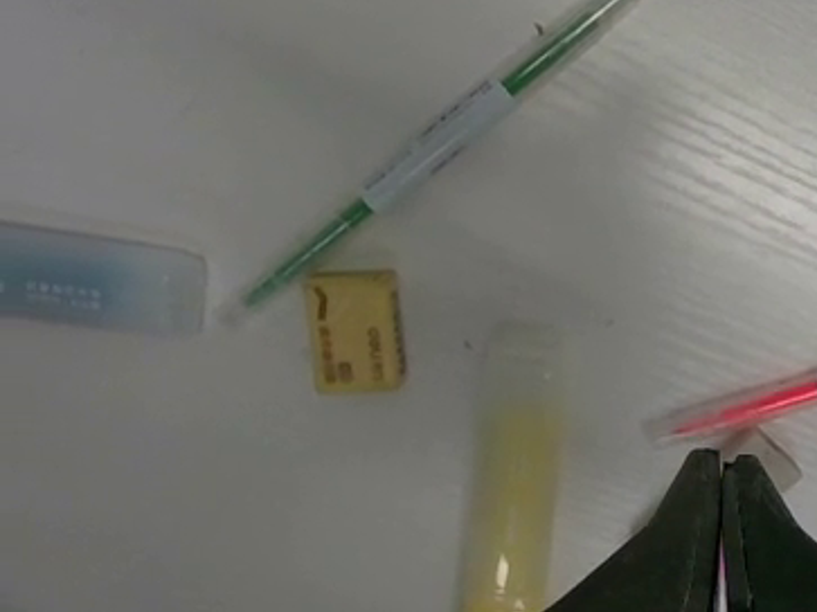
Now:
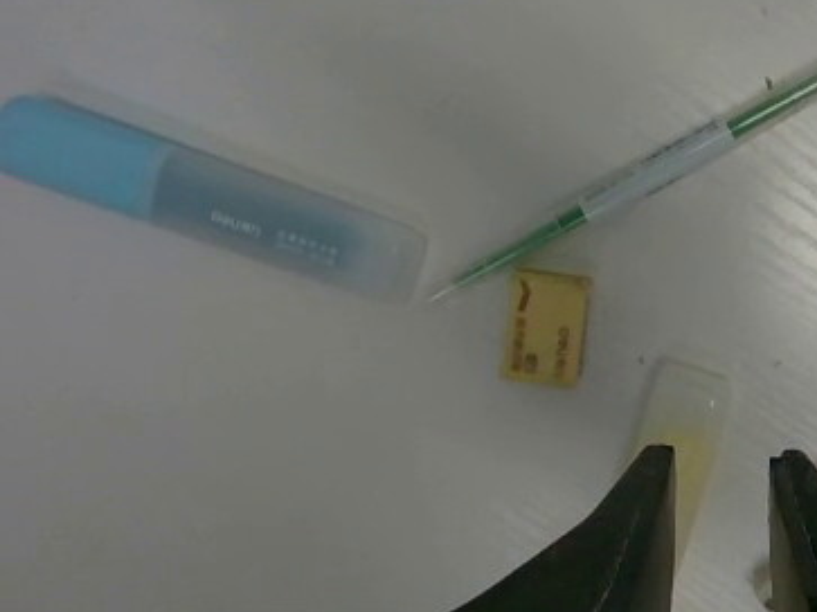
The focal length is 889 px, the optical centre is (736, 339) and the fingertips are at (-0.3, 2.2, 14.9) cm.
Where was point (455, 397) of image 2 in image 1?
[275, 421]
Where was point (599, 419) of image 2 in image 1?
[433, 418]
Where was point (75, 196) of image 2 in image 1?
out of view
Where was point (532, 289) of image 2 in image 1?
[328, 295]
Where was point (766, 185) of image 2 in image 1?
[559, 138]
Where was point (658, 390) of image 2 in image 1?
[489, 374]
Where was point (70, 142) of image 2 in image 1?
out of view
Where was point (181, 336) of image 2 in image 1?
out of view
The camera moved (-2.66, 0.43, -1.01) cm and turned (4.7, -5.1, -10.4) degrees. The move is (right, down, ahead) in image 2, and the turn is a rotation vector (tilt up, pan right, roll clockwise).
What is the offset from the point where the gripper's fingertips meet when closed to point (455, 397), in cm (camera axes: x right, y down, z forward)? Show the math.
Same point in image 1: (275, 421)
Lens distortion: small
Corrected for the turn = (275, 421) rotated by (-4.7, 5.1, 10.4) degrees = (355, 415)
Parallax in x = 355 - 455 = -100 px
Pixels from centre = 355 - 736 = -381 px
Depth = (focal length · move right - pixels from centre · move ahead) / parallax = (889 · (-2.66) - (-381) · (-1.01)) / (-100) = (-2364.74 - 384.81) / (-100) = -2749.55 / (-100) = 27.5 cm
Right of the camera = (x - centre x) · depth / focal length = (455 - 736) · 27.5 / 889 = -8.7 cm
Down from the camera = (y - centre y) · depth / focal length = (397 - 339) · 27.5 / 889 = 1.8 cm
Offset = (right, down, depth) - fingertips = (-8.7, 1.8, 27.5) - (-0.3, 2.2, 14.9) = (-8.4, -0.4, 12.6) cm
Would the fingertips close on that exact spot? no
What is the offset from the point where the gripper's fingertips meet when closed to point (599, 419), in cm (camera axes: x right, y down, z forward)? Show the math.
Same point in image 1: (433, 418)
Lens distortion: small
Corrected for the turn = (433, 418) rotated by (-4.7, 5.1, 10.4) degrees = (501, 441)
Parallax in x = 501 - 599 = -98 px
Pixels from centre = 501 - 736 = -235 px
Depth = (focal length · move right - pixels from centre · move ahead) / parallax = (889 · (-2.66) - (-235) · (-1.01)) / (-98) = (-2364.74 - 237.35) / (-98) = -2602.09 / (-98) = 26.6 cm
Right of the camera = (x - centre x) · depth / focal length = (599 - 736) · 26.6 / 889 = -4.1 cm
Down from the camera = (y - centre y) · depth / focal length = (419 - 339) · 26.6 / 889 = 2.4 cm
Offset = (right, down, depth) - fingertips = (-4.1, 2.4, 26.6) - (-0.3, 2.2, 14.9) = (-3.8, 0.2, 11.7) cm
Would the fingertips close on that exact spot? no
